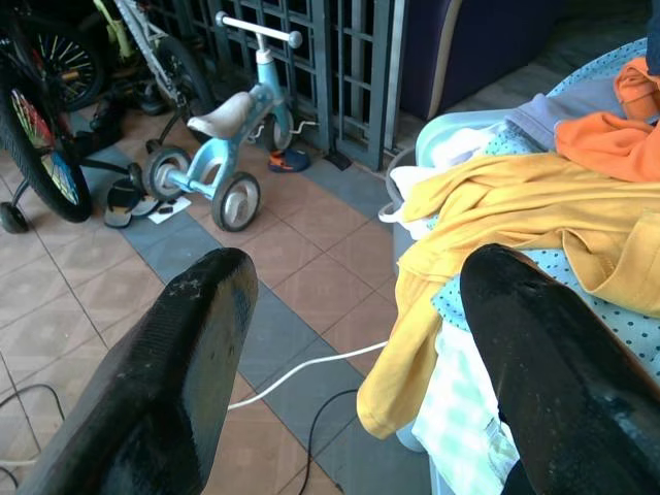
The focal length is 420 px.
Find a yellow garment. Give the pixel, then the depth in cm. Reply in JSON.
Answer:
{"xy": [515, 196], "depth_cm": 28.6}

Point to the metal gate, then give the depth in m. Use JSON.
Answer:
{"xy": [351, 62], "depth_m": 1.300}

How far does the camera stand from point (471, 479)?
0.275 meters

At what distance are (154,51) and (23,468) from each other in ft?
4.306

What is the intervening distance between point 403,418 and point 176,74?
143.6 centimetres

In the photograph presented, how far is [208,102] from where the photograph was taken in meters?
1.342

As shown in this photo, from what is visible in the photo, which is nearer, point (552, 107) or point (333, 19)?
point (552, 107)

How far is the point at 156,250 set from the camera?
121.0 cm

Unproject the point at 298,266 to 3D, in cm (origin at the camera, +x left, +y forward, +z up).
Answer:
(9.4, 114.7, -5.5)

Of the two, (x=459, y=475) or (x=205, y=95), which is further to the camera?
(x=205, y=95)

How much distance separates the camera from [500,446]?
23.9cm

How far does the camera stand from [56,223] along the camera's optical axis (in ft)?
4.288

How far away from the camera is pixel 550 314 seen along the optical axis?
0.069 metres

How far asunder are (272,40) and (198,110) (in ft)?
1.177

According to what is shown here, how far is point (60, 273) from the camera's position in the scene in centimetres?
116.4

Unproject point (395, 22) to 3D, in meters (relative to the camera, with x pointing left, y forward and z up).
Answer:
(-0.180, 1.210, 0.647)

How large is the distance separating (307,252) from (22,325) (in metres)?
0.747

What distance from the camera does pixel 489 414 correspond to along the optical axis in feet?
0.803

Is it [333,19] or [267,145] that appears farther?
[267,145]
